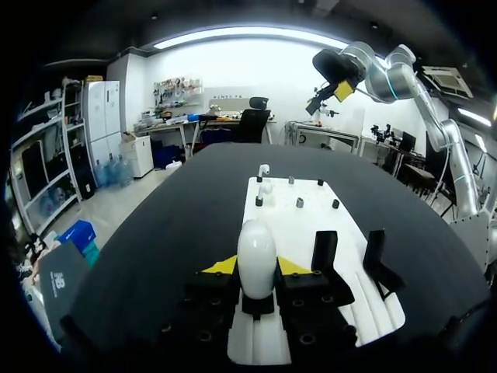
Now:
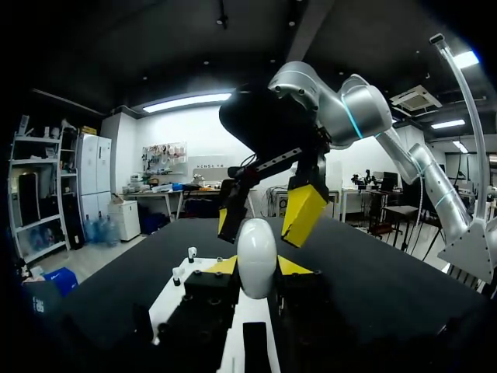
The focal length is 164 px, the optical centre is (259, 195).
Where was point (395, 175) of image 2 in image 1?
[413, 138]
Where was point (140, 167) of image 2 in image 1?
[152, 102]
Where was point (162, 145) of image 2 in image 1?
[176, 78]
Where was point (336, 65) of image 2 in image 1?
[370, 18]
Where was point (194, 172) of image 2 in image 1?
[210, 102]
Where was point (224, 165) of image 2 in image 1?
[242, 96]
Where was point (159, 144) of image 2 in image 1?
[172, 78]
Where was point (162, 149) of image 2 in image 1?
[176, 82]
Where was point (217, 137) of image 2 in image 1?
[237, 69]
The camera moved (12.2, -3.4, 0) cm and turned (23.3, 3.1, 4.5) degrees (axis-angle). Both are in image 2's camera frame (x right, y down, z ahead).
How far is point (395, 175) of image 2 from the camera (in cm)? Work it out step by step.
In image 1: (413, 138)
Lens distortion: too large to triangulate
Depth ≈ 314.8 cm
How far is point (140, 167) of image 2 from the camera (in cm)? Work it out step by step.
In image 1: (152, 102)
Lens distortion: too large to triangulate
Depth ≈ 295.0 cm
